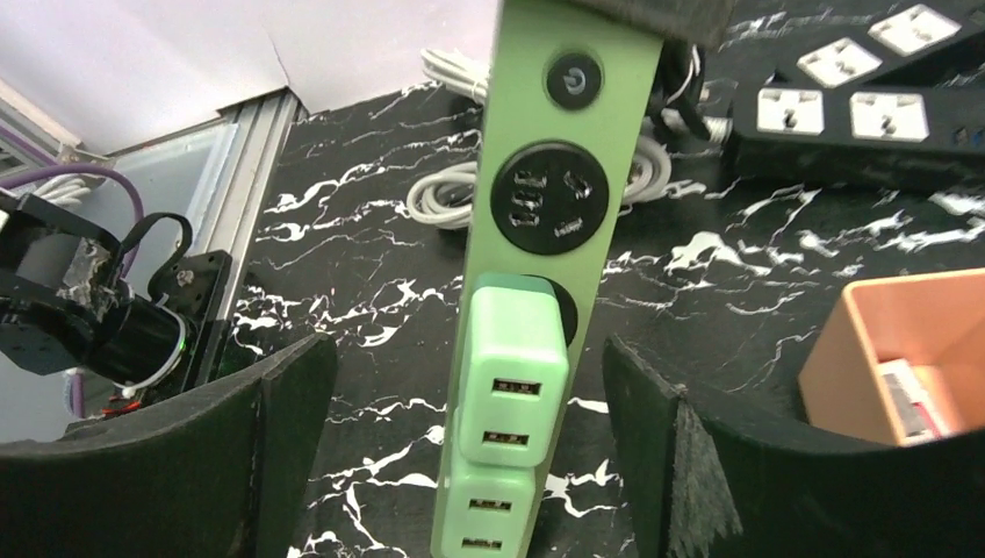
Input: In an upside-down mirrored copy of this picture, flipped only top to bottom, which half holds the black power strip at pixel (877, 136): right or left? Answer in JSON.
Output: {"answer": "right"}
Input: From the camera's viewpoint, would 'go left of the green power strip at pixel (559, 140)' be a good hint for finding the black power strip at pixel (877, 136)? Answer in JSON.
Output: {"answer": "no"}
